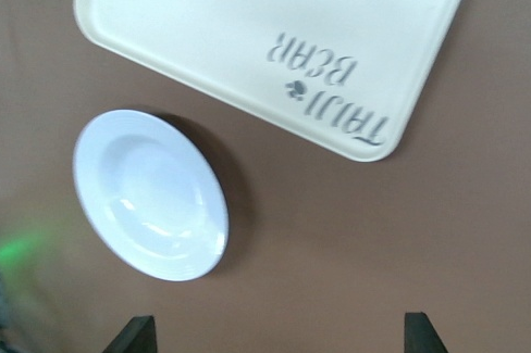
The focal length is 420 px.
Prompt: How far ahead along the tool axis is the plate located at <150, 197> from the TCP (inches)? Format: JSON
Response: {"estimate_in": 14.3}

